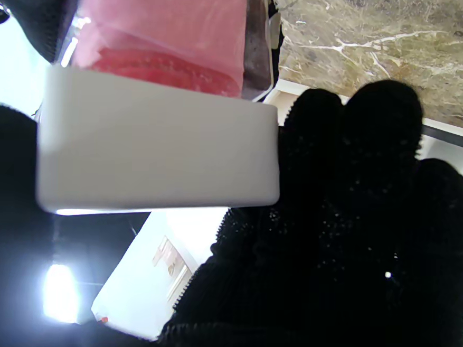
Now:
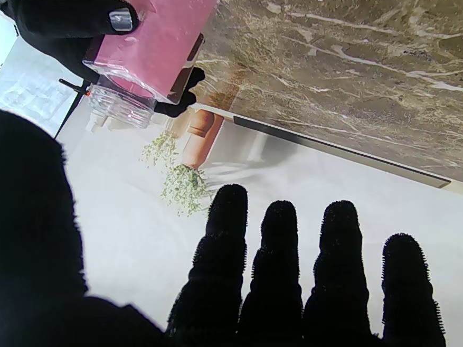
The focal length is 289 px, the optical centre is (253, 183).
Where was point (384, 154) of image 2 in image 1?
out of view
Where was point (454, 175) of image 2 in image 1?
out of view
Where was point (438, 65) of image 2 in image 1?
out of view
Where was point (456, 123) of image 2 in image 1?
out of view
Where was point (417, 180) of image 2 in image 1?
out of view
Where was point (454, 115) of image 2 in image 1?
out of view
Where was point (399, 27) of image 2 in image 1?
out of view
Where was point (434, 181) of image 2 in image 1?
out of view
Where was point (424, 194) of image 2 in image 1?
out of view
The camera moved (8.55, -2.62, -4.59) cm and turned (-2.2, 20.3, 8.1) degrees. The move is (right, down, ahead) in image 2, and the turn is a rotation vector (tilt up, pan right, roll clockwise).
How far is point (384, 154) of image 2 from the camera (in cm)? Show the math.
In image 1: out of view, so can't triangulate
Depth: about 45.2 cm
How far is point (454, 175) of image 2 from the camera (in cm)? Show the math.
In image 1: out of view, so can't triangulate
Depth: about 40.4 cm
